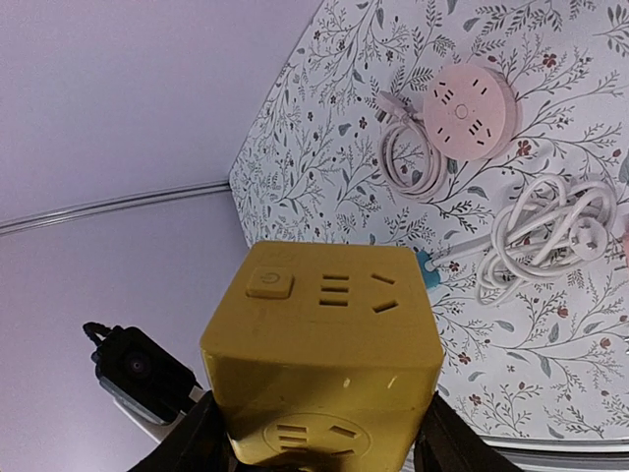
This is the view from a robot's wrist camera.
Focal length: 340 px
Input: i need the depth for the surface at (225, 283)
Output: 37.7 inches.
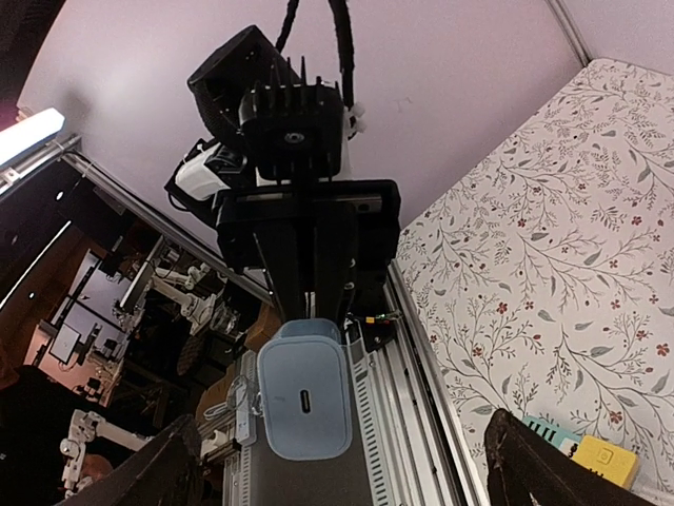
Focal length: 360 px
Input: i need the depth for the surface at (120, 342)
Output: 130.1 inches.
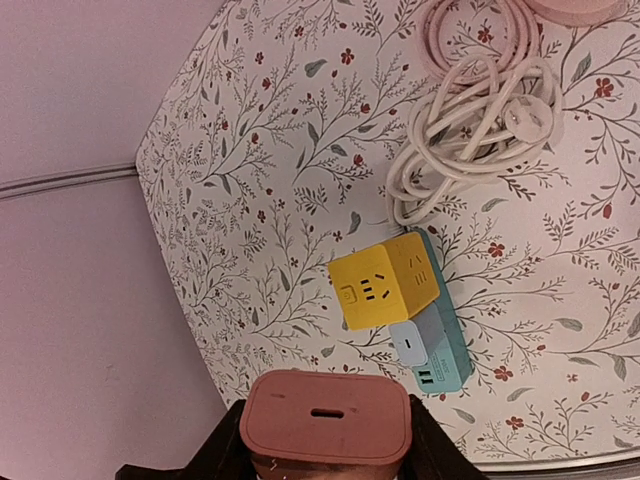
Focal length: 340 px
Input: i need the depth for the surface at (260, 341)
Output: 20.8 inches.
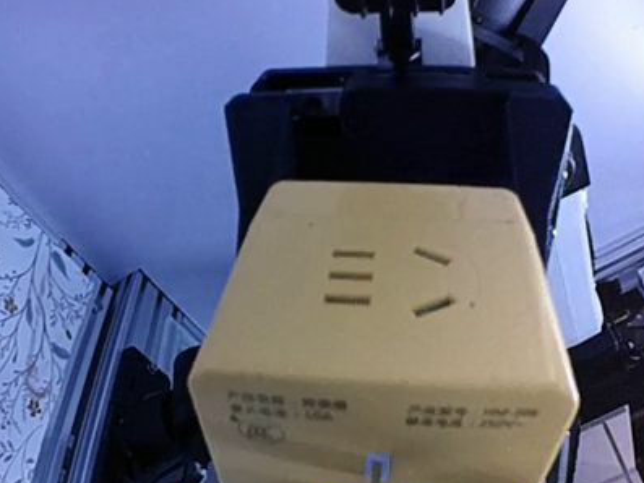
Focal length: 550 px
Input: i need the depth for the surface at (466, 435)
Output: 3.0 inches.
